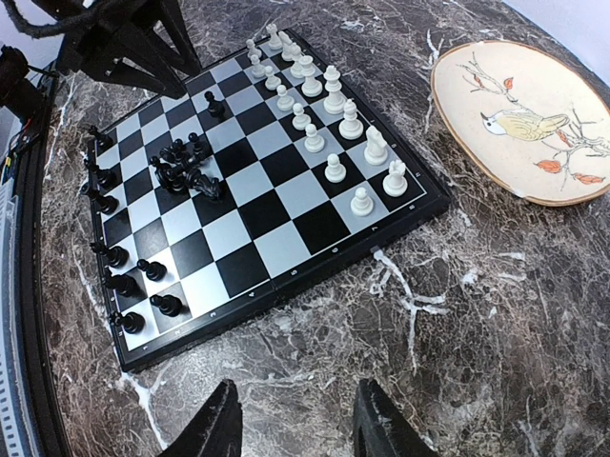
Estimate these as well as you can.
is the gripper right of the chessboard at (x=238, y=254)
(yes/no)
yes
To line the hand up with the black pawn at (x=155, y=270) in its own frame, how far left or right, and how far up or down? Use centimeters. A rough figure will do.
left 11 cm, down 4 cm
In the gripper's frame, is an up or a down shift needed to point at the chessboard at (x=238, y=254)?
down
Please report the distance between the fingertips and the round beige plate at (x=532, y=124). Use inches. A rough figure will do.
~12 in
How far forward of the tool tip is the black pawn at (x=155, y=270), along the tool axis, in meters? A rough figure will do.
~0.14 m
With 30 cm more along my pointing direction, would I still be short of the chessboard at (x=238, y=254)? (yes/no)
no
